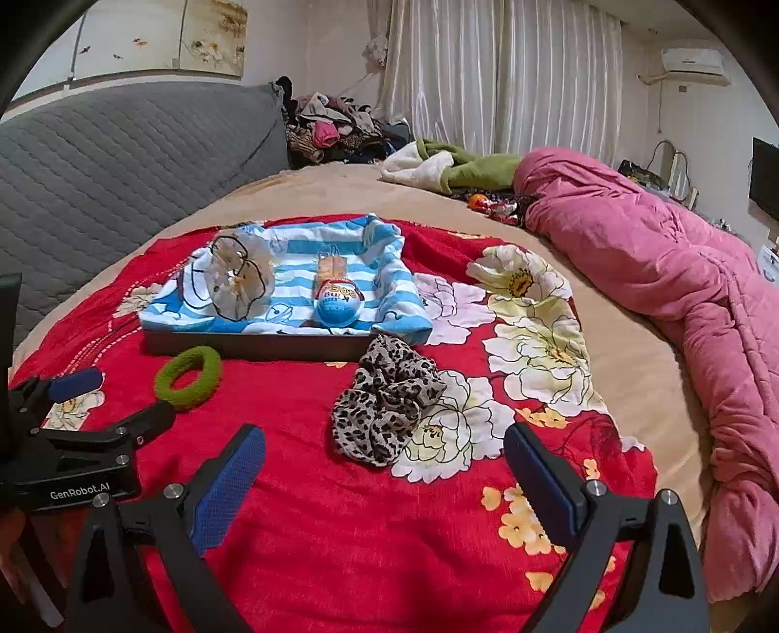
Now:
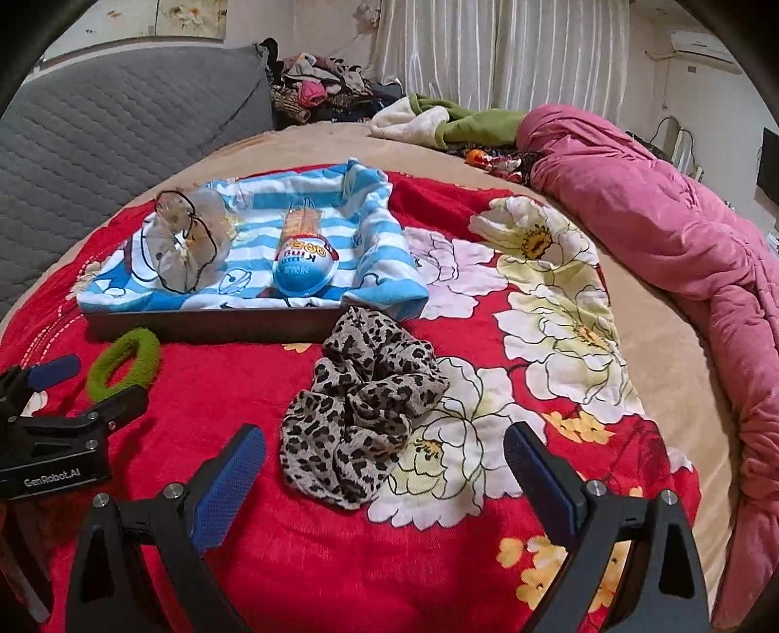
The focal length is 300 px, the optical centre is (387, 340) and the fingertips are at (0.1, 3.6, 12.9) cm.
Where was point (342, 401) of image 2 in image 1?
[375, 394]
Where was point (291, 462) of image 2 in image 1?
[340, 434]
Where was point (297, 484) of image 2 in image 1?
[344, 449]
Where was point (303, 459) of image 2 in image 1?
[348, 432]
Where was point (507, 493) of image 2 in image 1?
[486, 456]
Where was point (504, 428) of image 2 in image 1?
[486, 417]
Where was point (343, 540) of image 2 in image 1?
[373, 490]
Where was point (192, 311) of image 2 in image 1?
[252, 334]
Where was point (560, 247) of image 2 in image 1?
[539, 286]
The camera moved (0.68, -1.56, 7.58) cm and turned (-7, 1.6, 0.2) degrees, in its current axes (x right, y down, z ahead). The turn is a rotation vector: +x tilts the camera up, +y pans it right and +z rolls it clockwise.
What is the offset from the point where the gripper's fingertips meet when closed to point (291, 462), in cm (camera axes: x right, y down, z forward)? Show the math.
Same point in image 1: (340, 434)
Lens distortion: too large to triangulate
Estimated depth ≈ 12.3 cm
Right of the camera ≈ -4.4 cm
Down from the camera ≈ 5.5 cm
From the fingertips = (right, down, depth) − fingertips = (-4.4, 5.5, 12.3) − (0.1, 3.6, 12.9) = (-4.5, 1.9, -0.6) cm
Between the fingers? maybe
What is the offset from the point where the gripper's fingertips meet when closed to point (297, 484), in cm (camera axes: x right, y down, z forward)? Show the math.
Same point in image 1: (344, 449)
Lens distortion: too large to triangulate
Estimated depth ≈ 12.0 cm
Right of the camera ≈ -4.1 cm
Down from the camera ≈ 6.5 cm
From the fingertips = (right, down, depth) − fingertips = (-4.1, 6.5, 12.0) − (0.1, 3.6, 12.9) = (-4.2, 2.9, -0.9) cm
Between the fingers? no
